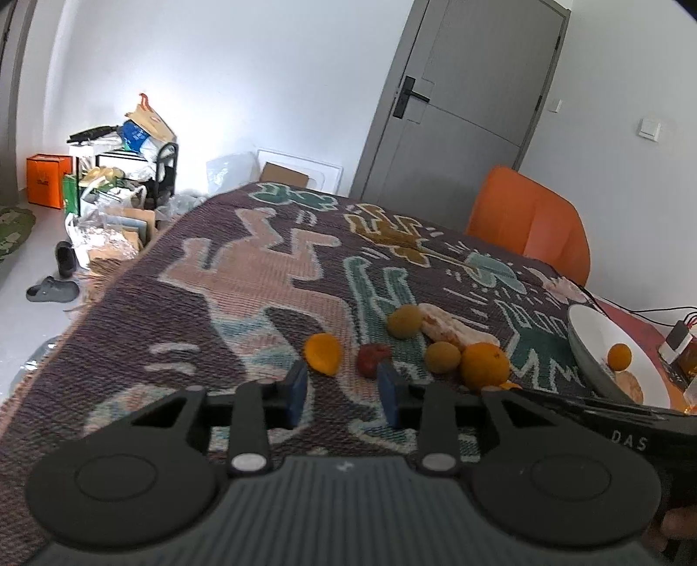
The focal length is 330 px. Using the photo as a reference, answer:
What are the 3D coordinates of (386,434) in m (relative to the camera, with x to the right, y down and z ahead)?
(0.025, 0.085, 0.179)

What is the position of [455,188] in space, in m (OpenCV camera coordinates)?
(0.629, -0.583, 1.698)

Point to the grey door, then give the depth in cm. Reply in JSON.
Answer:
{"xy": [458, 100], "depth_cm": 142.3}

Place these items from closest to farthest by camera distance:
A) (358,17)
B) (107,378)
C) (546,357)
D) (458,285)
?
(107,378) → (546,357) → (458,285) → (358,17)

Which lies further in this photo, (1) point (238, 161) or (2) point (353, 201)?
(1) point (238, 161)

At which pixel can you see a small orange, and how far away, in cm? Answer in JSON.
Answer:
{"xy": [620, 356], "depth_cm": 30.6}

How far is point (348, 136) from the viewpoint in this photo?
154.6cm

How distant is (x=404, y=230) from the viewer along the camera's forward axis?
0.478 m

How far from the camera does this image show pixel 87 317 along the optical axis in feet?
0.568

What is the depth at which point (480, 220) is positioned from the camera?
2.437 feet

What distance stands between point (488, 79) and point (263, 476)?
6.281 ft

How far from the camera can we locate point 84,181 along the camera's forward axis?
1.324m

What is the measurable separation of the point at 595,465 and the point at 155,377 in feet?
0.659

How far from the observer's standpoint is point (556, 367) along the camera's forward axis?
28.7cm

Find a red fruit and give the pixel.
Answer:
[373,359]

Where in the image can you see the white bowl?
(584, 344)

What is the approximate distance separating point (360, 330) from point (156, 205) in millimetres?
1656

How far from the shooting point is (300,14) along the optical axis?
3.822 feet

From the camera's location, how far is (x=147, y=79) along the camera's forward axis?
1.273 meters

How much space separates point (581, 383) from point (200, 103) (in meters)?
1.884

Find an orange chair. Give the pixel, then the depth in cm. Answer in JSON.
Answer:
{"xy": [529, 222], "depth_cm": 82.6}

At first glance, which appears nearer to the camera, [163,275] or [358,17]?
[163,275]
